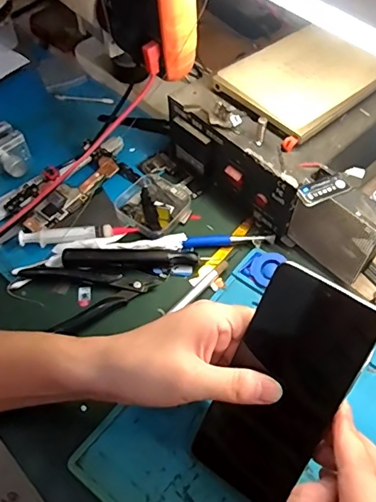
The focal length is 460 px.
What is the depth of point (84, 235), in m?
0.427
